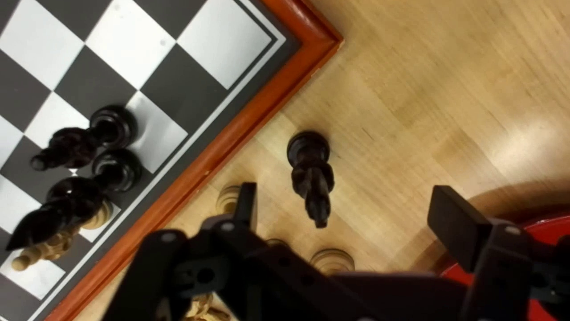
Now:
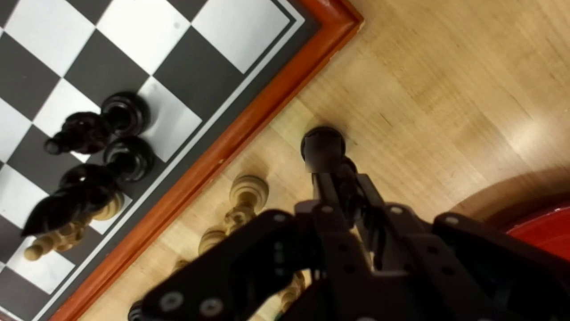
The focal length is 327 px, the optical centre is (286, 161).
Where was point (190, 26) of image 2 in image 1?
[176, 43]
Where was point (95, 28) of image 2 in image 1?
[84, 45]
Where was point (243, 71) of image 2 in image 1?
[227, 87]
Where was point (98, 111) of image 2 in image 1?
[86, 125]
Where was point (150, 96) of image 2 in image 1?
[137, 110]
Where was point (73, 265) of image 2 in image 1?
[63, 272]
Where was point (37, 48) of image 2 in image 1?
[28, 63]
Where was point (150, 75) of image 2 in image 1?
[137, 89]
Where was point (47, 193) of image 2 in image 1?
[38, 203]
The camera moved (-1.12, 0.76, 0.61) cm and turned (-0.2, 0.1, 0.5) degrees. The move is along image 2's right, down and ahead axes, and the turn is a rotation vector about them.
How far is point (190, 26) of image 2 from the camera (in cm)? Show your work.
Same point in image 1: (176, 43)
Lens distortion: small
Corrected for the turn = (176, 43) rotated by (0.2, -0.1, -0.5) degrees = (174, 43)
Shift in y = 43 - 26 = 17 px
Pixels from centre = 43 - 161 = -118 px
Depth = (focal length * move down - pixels from centre * move ahead) / shift = (327 * 0.76 - (-118) * 0.61) / 17 = (248.52 - (-71.98)) / 17 = 320.5 / 17 = 18.9 cm
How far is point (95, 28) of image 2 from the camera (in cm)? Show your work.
Same point in image 1: (84, 45)
Lens distortion: small
Corrected for the turn = (84, 45) rotated by (0.2, -0.1, -0.5) degrees = (82, 45)
Shift in y = 45 - 28 = 17 px
Pixels from centre = 45 - 161 = -116 px
Depth = (focal length * move down - pixels from centre * move ahead) / shift = (327 * 0.76 - (-116) * 0.61) / 17 = (248.52 - (-70.76)) / 17 = 319.28 / 17 = 18.8 cm
